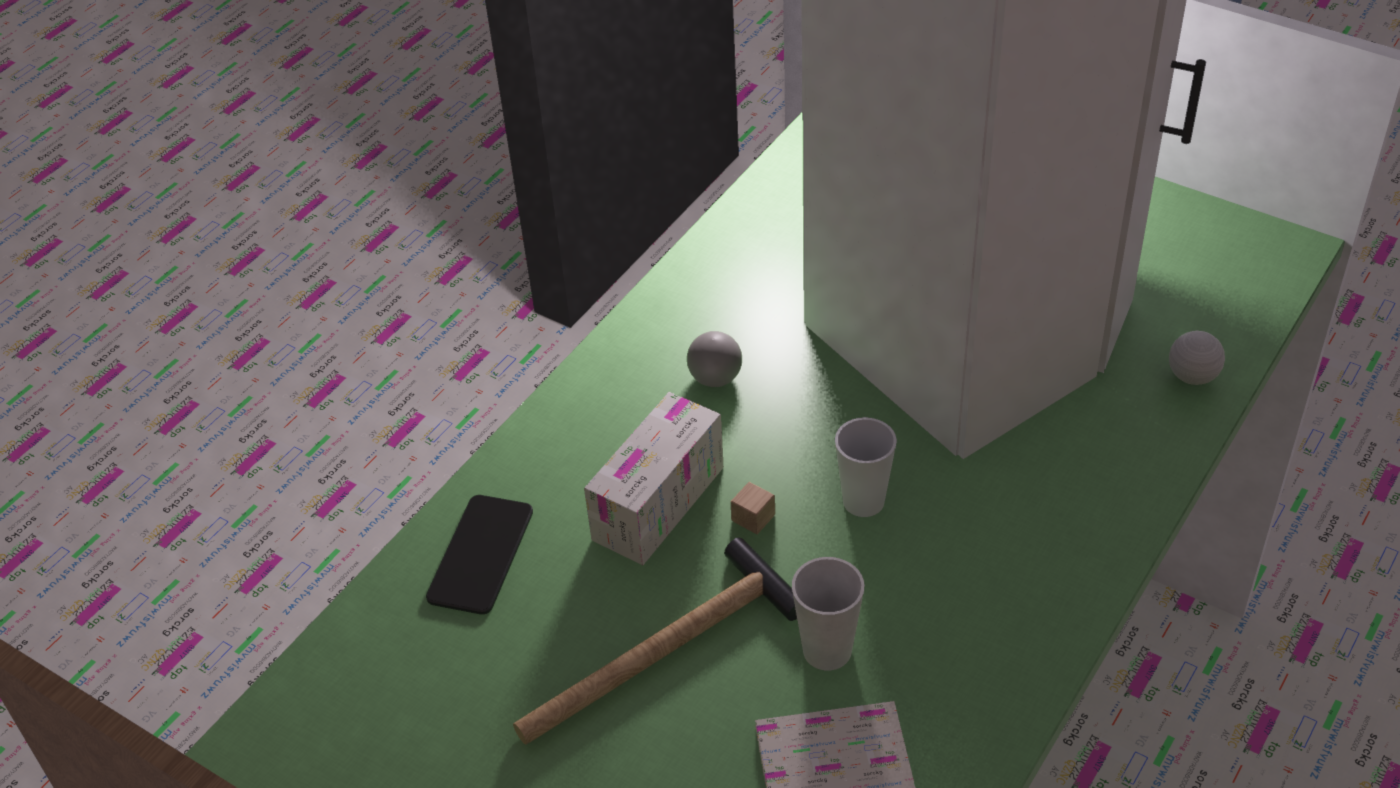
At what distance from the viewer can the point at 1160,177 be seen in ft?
7.618

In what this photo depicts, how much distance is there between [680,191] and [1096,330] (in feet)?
5.227

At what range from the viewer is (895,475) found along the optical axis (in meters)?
1.986

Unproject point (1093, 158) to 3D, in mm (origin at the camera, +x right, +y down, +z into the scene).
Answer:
(403, -241, 1795)

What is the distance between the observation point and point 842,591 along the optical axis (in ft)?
5.878

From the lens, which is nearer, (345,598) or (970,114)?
(970,114)

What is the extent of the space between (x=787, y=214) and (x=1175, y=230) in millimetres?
499

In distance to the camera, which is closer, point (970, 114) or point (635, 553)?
point (970, 114)

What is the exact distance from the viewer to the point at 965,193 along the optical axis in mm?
1741

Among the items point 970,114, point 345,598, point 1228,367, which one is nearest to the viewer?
point 970,114

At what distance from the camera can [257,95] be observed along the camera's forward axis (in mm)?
3885

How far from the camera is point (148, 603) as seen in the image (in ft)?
9.568

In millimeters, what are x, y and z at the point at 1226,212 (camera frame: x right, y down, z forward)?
(681, -235, 2269)

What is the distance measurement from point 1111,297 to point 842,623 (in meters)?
0.533

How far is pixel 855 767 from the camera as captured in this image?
170.9cm

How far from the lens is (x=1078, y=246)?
6.164 feet

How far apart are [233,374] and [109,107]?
3.118ft

